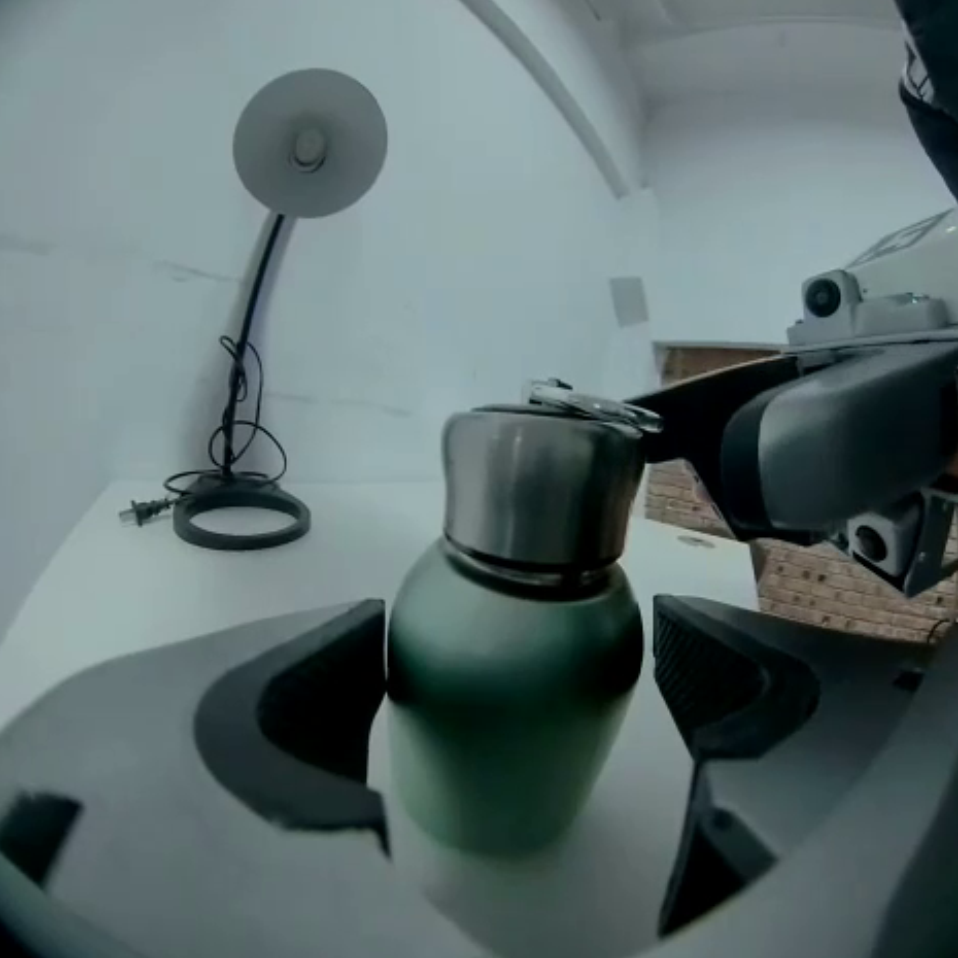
Query: depth of the steel lid
Result: ~7.7 cm
Query: The steel lid — how wide is it in reality?
Result: ~5.4 cm
